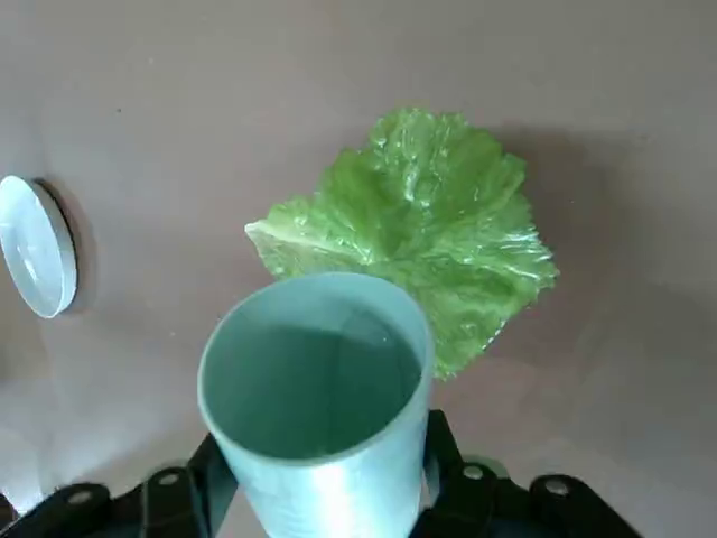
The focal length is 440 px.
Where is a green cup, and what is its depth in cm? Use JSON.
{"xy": [326, 494], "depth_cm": 10.5}
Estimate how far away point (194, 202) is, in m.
0.378
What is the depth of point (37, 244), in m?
0.563
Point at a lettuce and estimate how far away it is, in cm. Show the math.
Pixel: (437, 212)
Opposite edges: (344, 151), (493, 337)
Size in pixels = √((493 − 344)² + (337 − 151)²) = 238 px
Real size ≈ 11.3 cm
Distance from the camera = focal length × real size / size in pixels = 440 × 11.3 / 238 = 20.9 cm
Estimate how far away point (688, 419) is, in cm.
21.1
